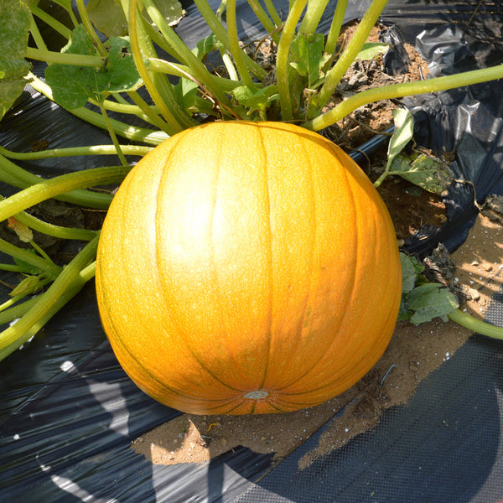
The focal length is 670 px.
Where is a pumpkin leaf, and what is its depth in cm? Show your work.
Position in the image: (91, 77)
Endpoints: (49, 85), (132, 58)
Apparent size = √((132 - 49)² + (85 - 58)²) = 87 px
Actual size ≈ 10.6 cm
Distance from the camera = focal length × actual size / apparent size = 670 × 10.6 / 87 = 81.6 cm
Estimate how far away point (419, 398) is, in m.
0.94
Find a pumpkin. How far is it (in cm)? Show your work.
Position in the image: (246, 270)
Endpoints: (98, 282), (397, 257)
Apparent size = √((397 - 98)² + (282 - 257)²) = 300 px
Actual size ≈ 33.2 cm
Distance from the camera = focal length × actual size / apparent size = 670 × 33.2 / 300 = 74.1 cm
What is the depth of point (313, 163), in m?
0.76
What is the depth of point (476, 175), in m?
1.06
